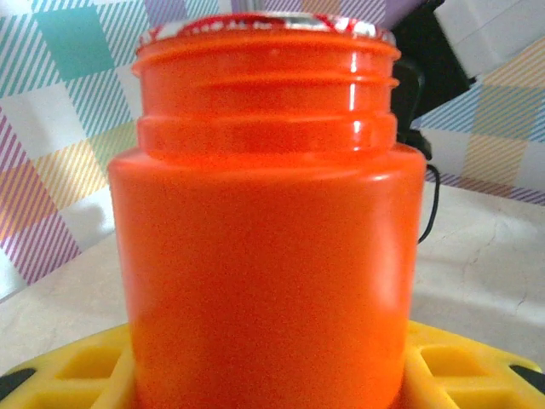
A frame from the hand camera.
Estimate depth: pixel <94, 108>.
Looks like 0.536 metres.
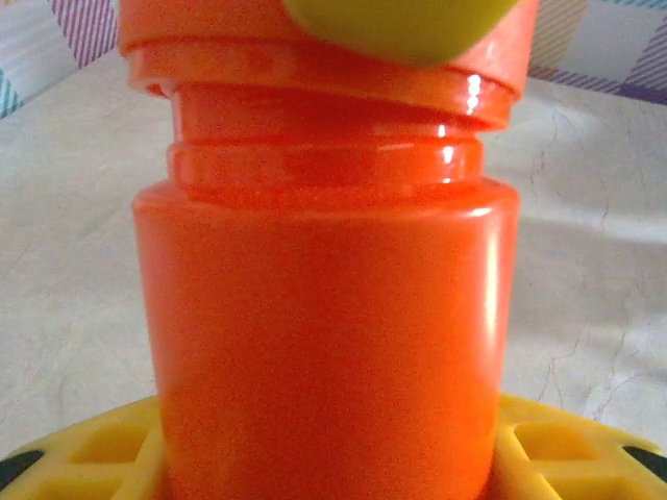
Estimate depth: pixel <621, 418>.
Looks like 0.245 metres.
